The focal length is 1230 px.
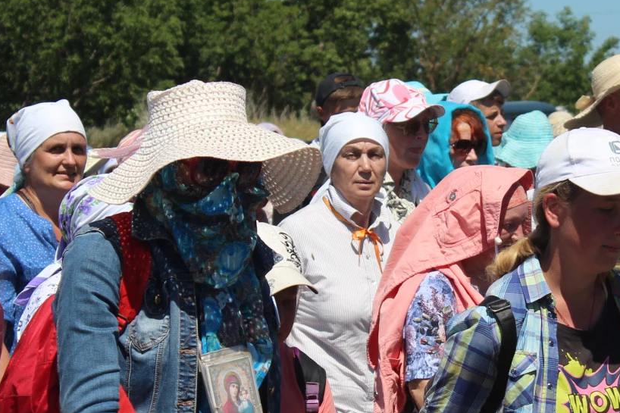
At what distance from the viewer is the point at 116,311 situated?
3.10 meters

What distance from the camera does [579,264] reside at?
3.45 m

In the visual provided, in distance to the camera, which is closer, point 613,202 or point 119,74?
point 613,202

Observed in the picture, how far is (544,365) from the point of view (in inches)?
130

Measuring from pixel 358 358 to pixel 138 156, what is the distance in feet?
7.57

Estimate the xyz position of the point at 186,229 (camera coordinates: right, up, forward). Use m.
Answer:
(-0.32, -0.06, 3.24)

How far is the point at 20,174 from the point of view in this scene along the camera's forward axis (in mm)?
6263

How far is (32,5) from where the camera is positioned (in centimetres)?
3789

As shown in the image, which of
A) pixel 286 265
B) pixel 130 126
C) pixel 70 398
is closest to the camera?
pixel 70 398

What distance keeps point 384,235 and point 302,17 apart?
152 ft

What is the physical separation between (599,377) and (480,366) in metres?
0.36

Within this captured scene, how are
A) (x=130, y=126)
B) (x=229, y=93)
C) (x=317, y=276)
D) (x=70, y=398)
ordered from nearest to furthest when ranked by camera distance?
(x=70, y=398) → (x=229, y=93) → (x=317, y=276) → (x=130, y=126)

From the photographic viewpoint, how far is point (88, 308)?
9.99 ft

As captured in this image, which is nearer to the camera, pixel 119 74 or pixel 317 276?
pixel 317 276

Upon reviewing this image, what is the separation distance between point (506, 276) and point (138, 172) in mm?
1075

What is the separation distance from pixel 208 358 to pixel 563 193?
114 centimetres

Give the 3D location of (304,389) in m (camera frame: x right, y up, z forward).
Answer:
(-0.02, -0.55, 3.72)

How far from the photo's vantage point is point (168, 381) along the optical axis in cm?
310

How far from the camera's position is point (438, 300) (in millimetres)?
4399

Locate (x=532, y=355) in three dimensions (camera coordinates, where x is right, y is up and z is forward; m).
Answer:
(0.60, -0.40, 3.31)

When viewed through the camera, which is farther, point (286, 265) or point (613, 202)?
point (286, 265)

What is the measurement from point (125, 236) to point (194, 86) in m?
0.55

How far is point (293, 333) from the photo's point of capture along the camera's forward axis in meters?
5.48
